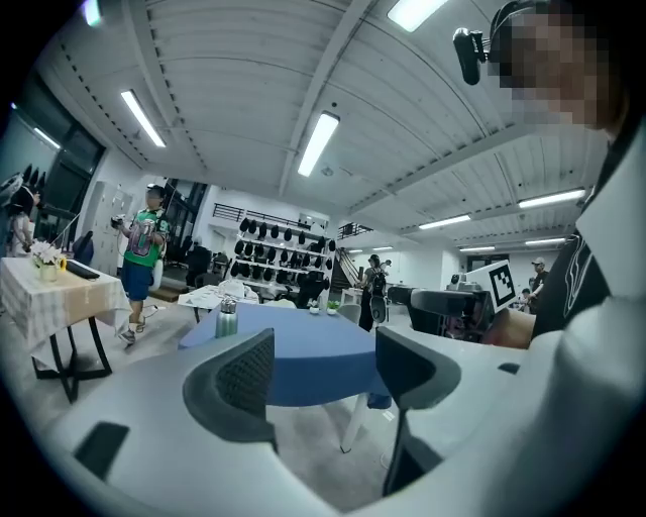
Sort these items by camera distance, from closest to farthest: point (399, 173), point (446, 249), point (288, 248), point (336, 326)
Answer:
point (336, 326), point (399, 173), point (288, 248), point (446, 249)

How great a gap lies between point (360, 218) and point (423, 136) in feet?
9.03

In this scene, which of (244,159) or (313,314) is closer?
(313,314)

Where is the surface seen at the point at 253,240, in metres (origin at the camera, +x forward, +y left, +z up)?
(2.630, 1.309, 0.281)

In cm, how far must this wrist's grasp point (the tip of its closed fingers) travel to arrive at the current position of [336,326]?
74.1

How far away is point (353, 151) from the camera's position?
6.452 ft

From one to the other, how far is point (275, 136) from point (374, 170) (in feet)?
5.38

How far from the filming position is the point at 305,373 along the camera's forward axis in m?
0.42

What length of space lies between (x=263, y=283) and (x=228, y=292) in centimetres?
136.6

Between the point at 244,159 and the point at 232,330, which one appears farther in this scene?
the point at 244,159

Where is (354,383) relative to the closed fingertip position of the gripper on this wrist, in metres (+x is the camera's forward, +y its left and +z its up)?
(0.375, -0.106, -0.442)

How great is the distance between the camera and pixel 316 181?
9.548 feet

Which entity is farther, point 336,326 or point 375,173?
point 375,173

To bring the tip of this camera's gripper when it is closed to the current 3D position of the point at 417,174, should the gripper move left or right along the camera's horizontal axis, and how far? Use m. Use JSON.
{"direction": "right", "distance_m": 1.452}

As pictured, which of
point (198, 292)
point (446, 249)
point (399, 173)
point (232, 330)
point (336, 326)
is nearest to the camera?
point (232, 330)

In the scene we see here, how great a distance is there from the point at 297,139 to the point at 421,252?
16.428 feet

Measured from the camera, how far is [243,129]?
1.64 m

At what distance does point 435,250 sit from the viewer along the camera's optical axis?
14.416ft

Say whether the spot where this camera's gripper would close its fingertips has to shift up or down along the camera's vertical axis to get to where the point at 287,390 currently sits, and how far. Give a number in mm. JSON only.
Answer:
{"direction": "down", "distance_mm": 388}

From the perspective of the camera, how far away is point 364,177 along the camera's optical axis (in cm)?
243.1

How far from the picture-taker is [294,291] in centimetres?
276.0

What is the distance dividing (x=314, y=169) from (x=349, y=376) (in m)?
2.90

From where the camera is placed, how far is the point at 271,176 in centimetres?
289.6

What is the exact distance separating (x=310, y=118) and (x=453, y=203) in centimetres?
309.4

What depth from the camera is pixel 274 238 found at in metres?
2.88

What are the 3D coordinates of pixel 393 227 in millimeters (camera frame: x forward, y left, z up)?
(4488, -2118, 891)

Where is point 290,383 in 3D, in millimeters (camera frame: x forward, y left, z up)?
(403, 114, -413)
